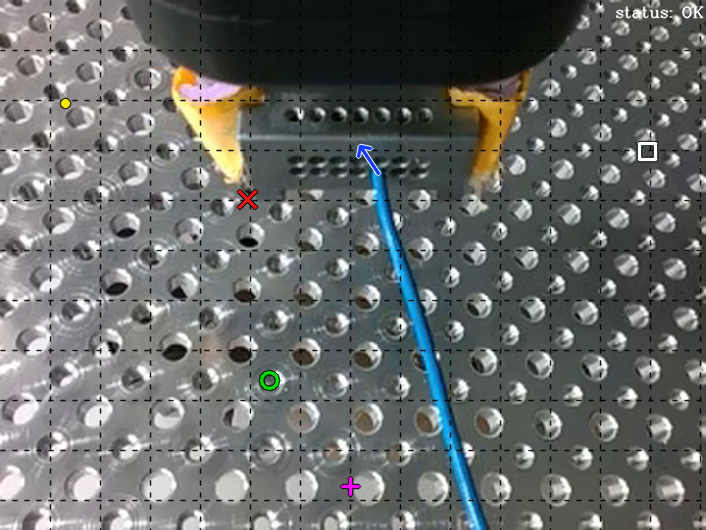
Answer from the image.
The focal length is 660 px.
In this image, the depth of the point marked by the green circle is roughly 21 cm.
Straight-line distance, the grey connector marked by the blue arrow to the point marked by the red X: 12 cm.
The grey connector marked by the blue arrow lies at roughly 11 cm from the camera.
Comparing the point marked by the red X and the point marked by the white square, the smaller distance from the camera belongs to the point marked by the red X.
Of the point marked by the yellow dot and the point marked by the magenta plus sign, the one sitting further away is the point marked by the yellow dot.
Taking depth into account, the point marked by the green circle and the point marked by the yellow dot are 12 cm apart.
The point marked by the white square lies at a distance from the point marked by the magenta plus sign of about 18 cm.
